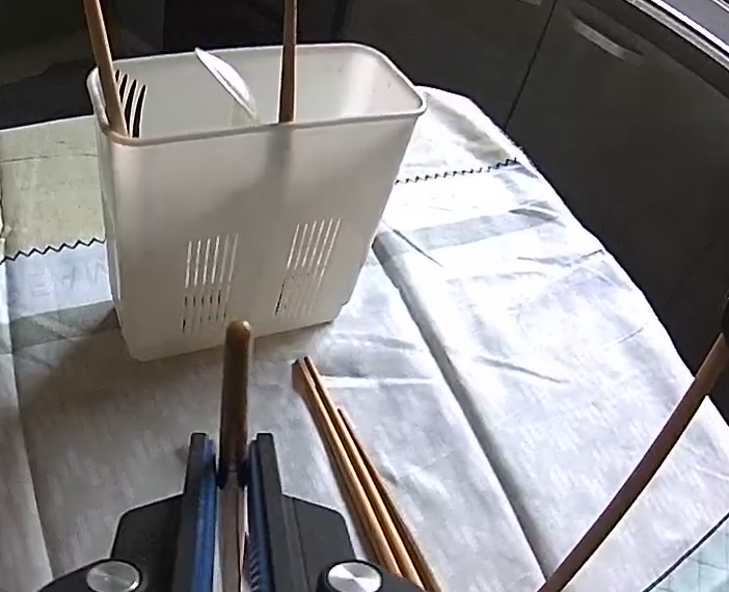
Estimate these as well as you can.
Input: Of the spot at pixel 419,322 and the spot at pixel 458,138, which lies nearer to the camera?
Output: the spot at pixel 419,322
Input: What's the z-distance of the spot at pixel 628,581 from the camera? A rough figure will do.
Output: 13 in
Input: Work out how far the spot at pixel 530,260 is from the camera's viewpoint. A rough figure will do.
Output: 19 in
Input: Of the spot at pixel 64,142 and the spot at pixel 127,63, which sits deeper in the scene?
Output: the spot at pixel 64,142
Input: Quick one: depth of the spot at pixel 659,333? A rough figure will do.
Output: 18 in
